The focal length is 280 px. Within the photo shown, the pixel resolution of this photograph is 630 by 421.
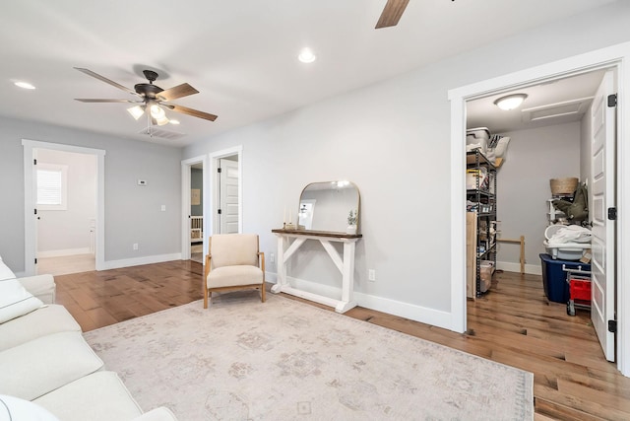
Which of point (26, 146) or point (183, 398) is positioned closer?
point (183, 398)

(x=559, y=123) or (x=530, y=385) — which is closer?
(x=530, y=385)

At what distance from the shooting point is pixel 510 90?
7.50 feet

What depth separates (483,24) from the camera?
2.06 m

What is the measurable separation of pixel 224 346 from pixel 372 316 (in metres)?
1.45

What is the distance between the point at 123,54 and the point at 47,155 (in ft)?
18.9

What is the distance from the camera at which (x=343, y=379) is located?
1798mm

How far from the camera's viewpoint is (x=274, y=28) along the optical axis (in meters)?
2.12

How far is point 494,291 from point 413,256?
5.94 ft

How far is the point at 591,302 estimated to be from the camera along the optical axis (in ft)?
9.13

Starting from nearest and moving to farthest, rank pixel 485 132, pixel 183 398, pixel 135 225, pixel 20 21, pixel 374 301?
pixel 183 398 → pixel 20 21 → pixel 374 301 → pixel 485 132 → pixel 135 225

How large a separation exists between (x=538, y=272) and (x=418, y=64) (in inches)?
161

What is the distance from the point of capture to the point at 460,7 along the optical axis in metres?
1.89

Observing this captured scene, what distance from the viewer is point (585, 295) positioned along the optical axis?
287cm

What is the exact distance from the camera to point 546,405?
5.08 feet

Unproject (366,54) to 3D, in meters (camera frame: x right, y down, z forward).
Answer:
(0.46, -1.39, 2.46)

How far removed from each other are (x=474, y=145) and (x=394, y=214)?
1.60 m

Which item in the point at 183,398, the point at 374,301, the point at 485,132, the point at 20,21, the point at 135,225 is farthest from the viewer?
the point at 135,225

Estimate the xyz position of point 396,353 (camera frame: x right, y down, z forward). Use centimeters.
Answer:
(62, 109, 210)

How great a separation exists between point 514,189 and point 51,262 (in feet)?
29.5

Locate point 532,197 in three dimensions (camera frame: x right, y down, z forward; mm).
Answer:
(3619, -213, 4598)

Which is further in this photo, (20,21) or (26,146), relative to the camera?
(26,146)

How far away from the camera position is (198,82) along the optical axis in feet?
9.87
